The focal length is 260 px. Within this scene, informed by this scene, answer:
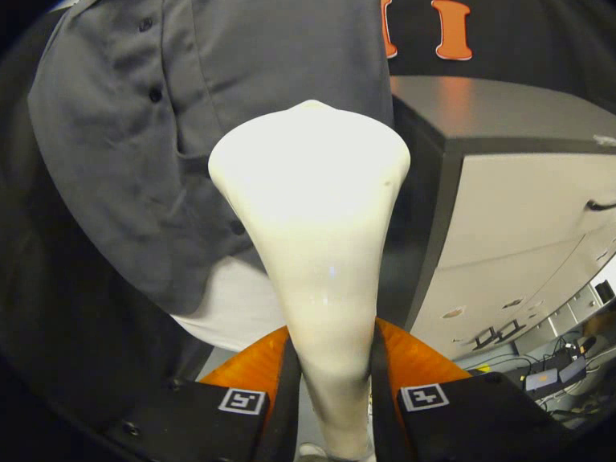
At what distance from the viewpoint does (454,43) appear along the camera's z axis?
611mm

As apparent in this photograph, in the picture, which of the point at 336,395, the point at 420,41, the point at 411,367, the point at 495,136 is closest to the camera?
the point at 411,367

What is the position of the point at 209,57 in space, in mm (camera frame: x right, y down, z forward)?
(-95, -175, 173)

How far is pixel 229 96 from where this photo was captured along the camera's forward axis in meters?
0.20

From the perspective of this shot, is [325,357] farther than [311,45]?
No

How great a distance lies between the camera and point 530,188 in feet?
0.56

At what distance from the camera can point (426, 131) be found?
6.77 inches

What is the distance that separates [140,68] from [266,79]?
13.6 centimetres

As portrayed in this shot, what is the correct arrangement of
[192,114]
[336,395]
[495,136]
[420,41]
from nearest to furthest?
1. [336,395]
2. [495,136]
3. [192,114]
4. [420,41]

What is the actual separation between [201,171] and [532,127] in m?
0.33

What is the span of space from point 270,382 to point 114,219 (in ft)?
1.00

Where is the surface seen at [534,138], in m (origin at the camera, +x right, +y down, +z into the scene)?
(0.186, -0.087, 0.144)

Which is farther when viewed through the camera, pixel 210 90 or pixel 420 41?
pixel 420 41

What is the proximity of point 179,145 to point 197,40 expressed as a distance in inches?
4.79

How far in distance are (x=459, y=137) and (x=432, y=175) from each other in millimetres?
41

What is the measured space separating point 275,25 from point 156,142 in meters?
0.17

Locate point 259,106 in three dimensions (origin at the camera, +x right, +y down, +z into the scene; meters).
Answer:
(-0.045, -0.125, 0.206)

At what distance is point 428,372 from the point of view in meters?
0.08

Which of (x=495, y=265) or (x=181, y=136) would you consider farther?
(x=495, y=265)

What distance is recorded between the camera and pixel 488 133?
0.495ft

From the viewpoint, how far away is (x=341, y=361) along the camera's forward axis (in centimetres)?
10.8

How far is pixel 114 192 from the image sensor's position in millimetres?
247

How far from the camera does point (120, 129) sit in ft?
0.67
